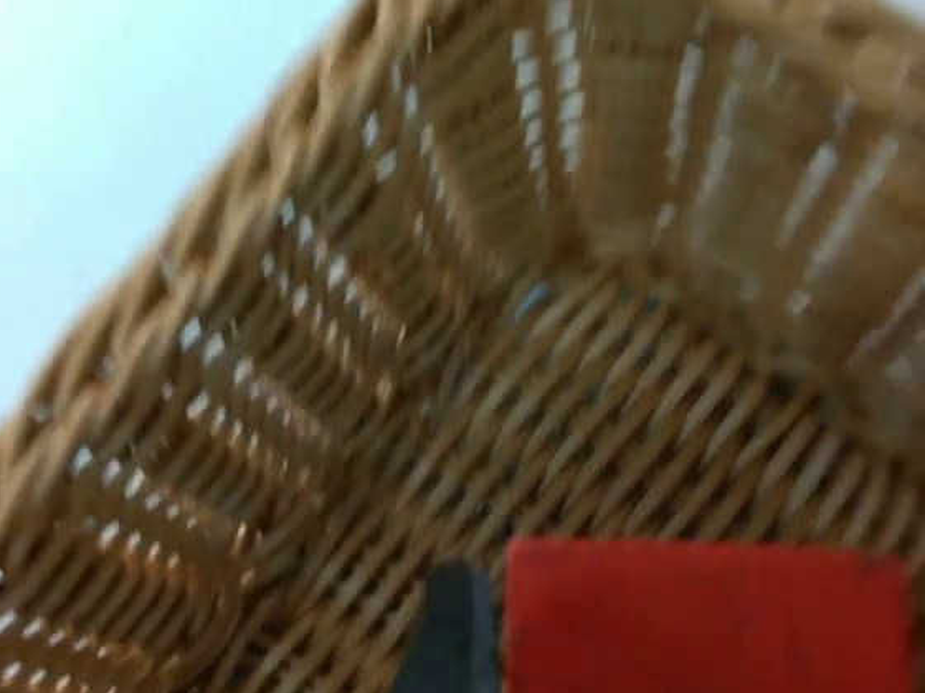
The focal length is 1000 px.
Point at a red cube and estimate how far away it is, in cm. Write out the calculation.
Pixel: (702, 636)
Opposite edges: (506, 632), (912, 632)
Span in pixels = 912 − 506 = 406 px
True span ≈ 4.9 cm
Distance from the camera = focal length × true span / span in pixels = 1000 × 4.9 / 406 = 12.1 cm
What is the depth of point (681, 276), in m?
0.186
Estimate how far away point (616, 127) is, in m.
0.171
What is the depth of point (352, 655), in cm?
18.4
